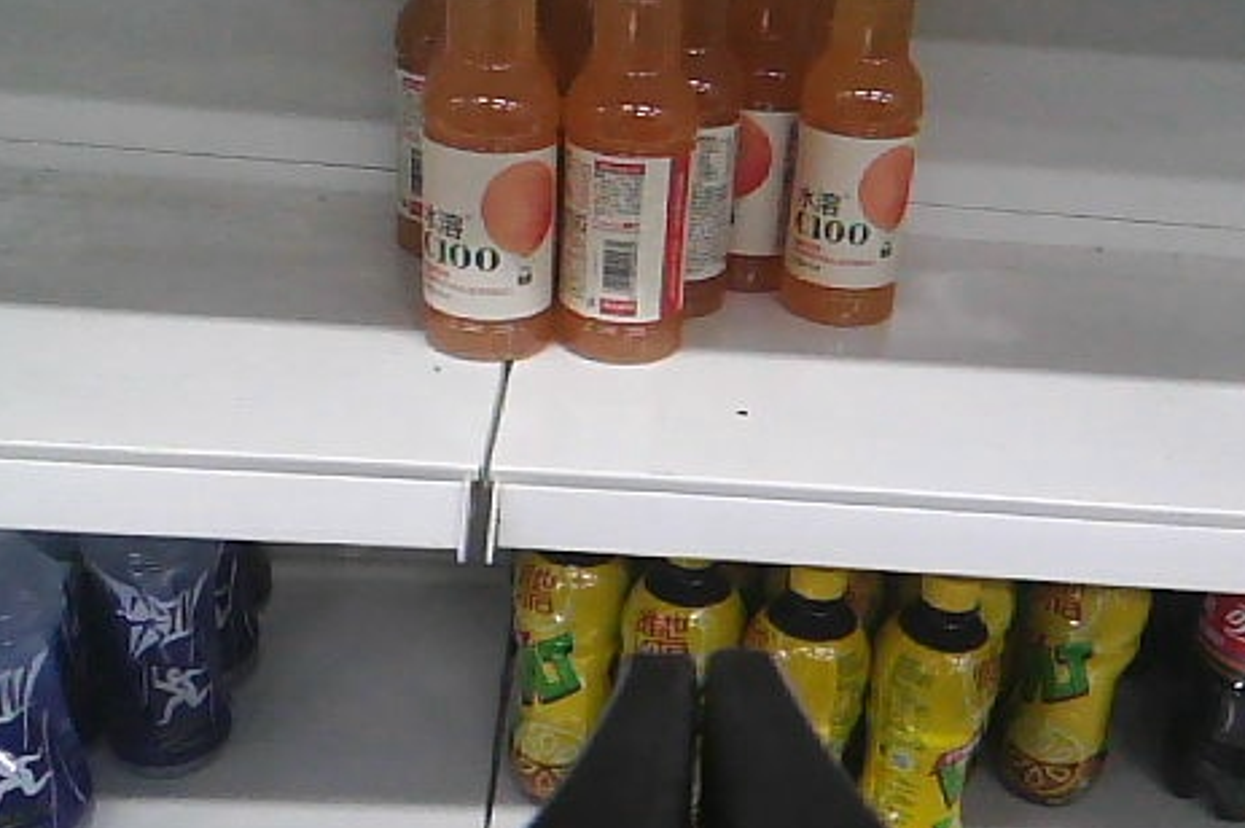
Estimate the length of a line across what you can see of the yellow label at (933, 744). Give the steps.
Physical size ≈ 5.4 cm
Endpoints: (869, 730), (971, 753)
Size in pixels = √((971 - 869)² + (753 - 730)²) = 105 px
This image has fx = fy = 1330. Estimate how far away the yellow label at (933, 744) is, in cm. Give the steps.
Distance = focal length · physical size / size in pixels = 1330 · 5.4 / 105 = 68.4 cm
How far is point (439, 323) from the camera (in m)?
0.642
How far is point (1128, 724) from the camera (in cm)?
90.1
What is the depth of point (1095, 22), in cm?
81.1
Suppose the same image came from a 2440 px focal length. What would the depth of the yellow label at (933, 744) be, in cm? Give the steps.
Distance = focal length · physical size / size in pixels = 2440 · 5.4 / 105 = 125.5 cm
